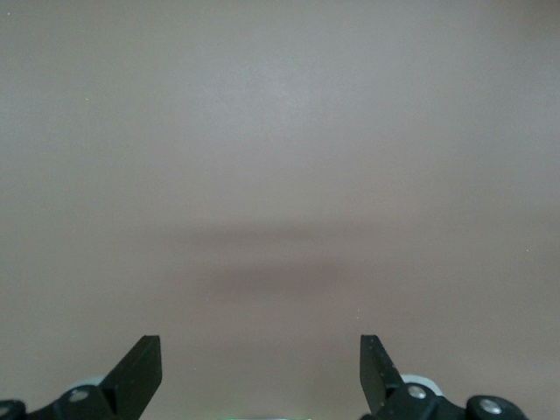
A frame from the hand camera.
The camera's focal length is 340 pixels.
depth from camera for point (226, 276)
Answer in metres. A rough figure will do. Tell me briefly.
The estimated depth of point (226, 276) from the camera is 0.64m.
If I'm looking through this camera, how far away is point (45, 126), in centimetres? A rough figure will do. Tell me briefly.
Point (45, 126) appears at a camera distance of 58cm.
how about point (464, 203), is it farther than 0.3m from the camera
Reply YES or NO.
YES
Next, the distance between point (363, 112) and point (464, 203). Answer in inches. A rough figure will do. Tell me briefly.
Straight-line distance, point (363, 112) to point (464, 203): 10in.
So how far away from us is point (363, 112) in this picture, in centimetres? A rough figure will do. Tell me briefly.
From where the picture was taken, point (363, 112) is about 59cm away.
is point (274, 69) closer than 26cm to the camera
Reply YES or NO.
NO
